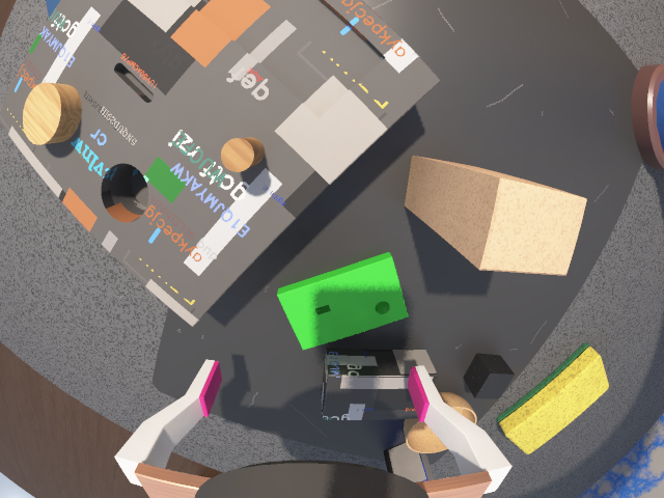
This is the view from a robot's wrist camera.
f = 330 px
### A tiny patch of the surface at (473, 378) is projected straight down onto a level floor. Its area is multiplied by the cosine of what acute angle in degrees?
90

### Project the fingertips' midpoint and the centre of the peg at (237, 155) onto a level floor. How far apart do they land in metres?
0.114

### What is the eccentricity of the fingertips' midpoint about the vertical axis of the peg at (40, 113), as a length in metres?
0.184

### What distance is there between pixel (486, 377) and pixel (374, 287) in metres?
0.107

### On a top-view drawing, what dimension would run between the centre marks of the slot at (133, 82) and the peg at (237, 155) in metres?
0.062

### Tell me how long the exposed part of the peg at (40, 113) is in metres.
0.015

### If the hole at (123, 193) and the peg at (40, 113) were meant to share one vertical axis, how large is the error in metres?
0.055

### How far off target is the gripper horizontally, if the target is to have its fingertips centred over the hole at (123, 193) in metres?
0.129

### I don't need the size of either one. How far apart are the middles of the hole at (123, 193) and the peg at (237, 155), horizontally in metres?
0.062

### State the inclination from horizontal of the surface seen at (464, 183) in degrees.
90

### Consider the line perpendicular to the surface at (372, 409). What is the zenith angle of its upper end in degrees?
0

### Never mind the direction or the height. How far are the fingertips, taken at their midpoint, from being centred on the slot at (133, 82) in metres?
0.165

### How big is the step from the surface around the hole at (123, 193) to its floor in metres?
0.028

